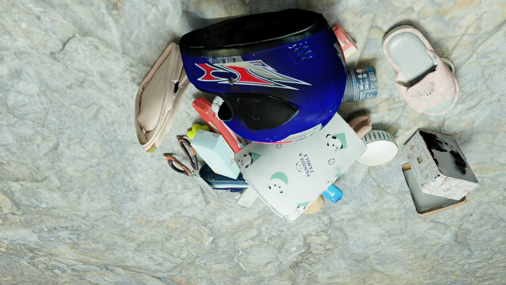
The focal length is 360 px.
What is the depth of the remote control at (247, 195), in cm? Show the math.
Edge pixels: (252, 187), (238, 204)
Real span across the view ≈ 7.1 cm
Span in the image = √((252 - 238)² + (204 - 187)²) = 22 px
Depth = focal length · real span / span in the image = 360 · 7.1 / 22 = 116.2 cm
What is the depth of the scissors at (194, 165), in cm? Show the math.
Edge pixels: (177, 141), (208, 202)
Real span across the view ≈ 19.8 cm
Span in the image = √((208 - 177)² + (202 - 141)²) = 68 px
Depth = focal length · real span / span in the image = 360 · 19.8 / 68 = 104.8 cm
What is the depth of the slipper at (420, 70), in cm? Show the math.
Edge pixels: (384, 37), (452, 106)
Real span across the view ≈ 22.2 cm
Span in the image = √((452 - 384)² + (106 - 37)²) = 97 px
Depth = focal length · real span / span in the image = 360 · 22.2 / 97 = 82.4 cm
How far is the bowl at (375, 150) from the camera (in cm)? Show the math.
Edge pixels: (356, 160), (394, 139)
Real span across the view ≈ 12.1 cm
Span in the image = √((394 - 356)² + (160 - 139)²) = 43 px
Depth = focal length · real span / span in the image = 360 · 12.1 / 43 = 101.3 cm
